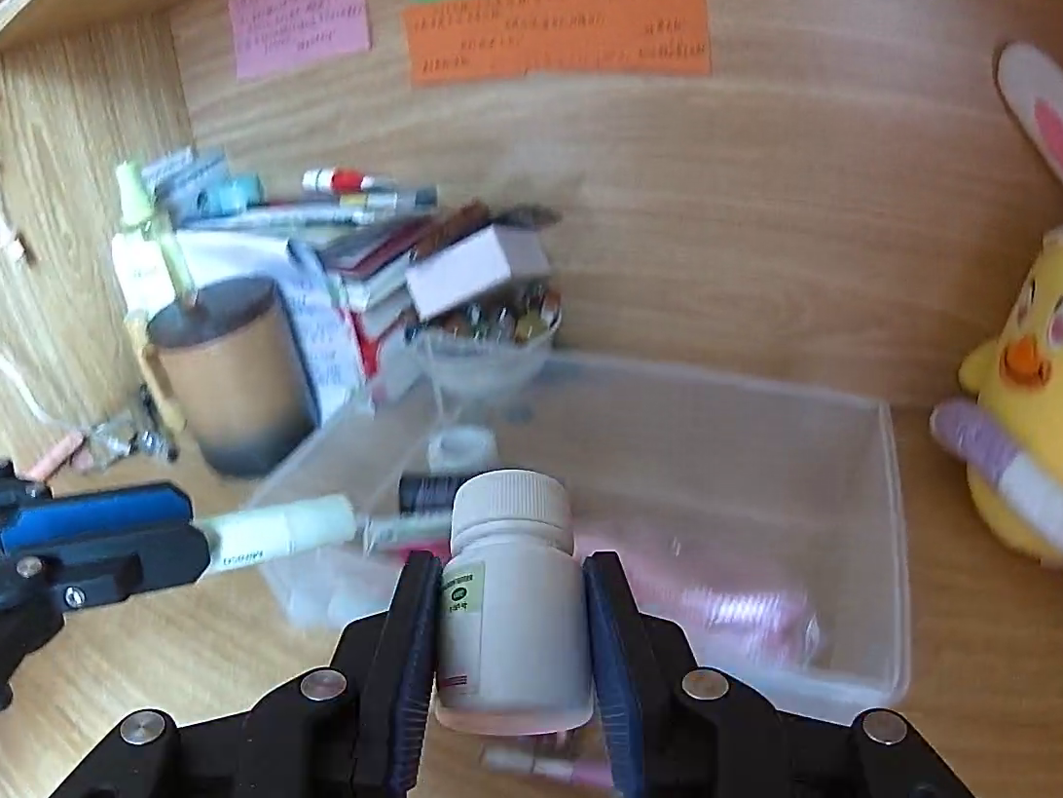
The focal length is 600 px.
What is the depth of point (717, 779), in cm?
6.0
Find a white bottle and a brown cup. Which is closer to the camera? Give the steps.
White bottle: pixel (515, 671), depth ≈ 9.4 cm
Brown cup: pixel (228, 360), depth ≈ 32.7 cm
Comparison: 9.4 < 32.7
Answer: white bottle
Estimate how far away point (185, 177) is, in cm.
42.0
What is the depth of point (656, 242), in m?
0.38
